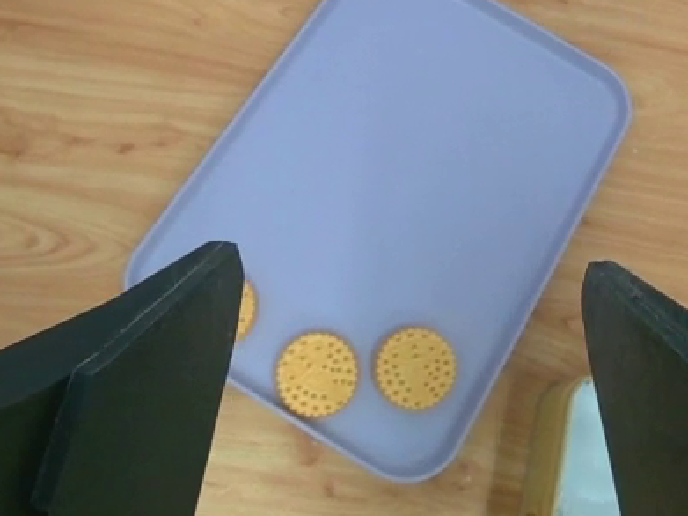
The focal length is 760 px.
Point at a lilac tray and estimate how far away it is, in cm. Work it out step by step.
Location: (396, 176)
Edge pixels: (265, 402), (502, 7)
Size in the image = √((502 - 265)² + (402 - 7)²) = 461 px
Real size ≈ 30.6 cm
Distance = focal length × real size / size in the image = 760 × 30.6 / 461 = 50.4 cm
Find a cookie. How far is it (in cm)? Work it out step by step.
Location: (319, 361)
Edge pixels: (275, 375), (358, 375)
Size in the image = 358 - 275 = 83 px
Real size ≈ 4.7 cm
Distance = focal length × real size / size in the image = 760 × 4.7 / 83 = 43.0 cm
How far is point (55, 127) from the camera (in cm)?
47.5
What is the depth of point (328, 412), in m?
0.43
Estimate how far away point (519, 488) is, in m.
0.44
